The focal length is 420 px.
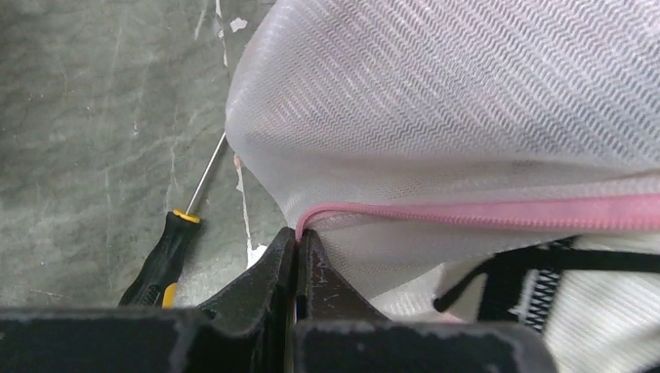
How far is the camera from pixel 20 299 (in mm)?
206

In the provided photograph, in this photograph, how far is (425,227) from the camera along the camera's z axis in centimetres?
12.2

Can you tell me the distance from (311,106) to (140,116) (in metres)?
0.121

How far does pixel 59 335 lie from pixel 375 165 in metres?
0.100

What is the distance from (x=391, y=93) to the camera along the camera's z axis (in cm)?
11.4

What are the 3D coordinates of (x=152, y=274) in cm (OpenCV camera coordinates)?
(-8.7, 4.4, 20.4)

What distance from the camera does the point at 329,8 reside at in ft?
0.404

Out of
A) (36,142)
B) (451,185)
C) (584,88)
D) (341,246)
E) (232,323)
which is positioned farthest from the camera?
(36,142)

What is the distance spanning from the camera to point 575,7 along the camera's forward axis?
94 millimetres

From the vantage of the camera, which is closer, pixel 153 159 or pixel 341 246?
pixel 341 246

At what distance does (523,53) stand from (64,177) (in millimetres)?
207

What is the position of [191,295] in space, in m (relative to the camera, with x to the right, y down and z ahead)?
(-0.077, 0.060, 0.230)

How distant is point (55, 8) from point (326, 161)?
159 mm

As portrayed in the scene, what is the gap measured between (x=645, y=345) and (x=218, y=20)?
21.4cm

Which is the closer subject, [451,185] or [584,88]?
[584,88]

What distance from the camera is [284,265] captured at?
10.5 cm

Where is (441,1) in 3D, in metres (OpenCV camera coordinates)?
(0.028, -0.046, 0.106)

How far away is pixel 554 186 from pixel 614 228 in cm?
1.6

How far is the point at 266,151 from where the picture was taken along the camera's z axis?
0.487 ft

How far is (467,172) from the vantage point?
11.2 centimetres

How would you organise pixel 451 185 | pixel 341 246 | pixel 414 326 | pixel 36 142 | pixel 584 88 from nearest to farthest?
pixel 414 326, pixel 584 88, pixel 451 185, pixel 341 246, pixel 36 142

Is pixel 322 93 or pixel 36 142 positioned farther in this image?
pixel 36 142

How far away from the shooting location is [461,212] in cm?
11.2
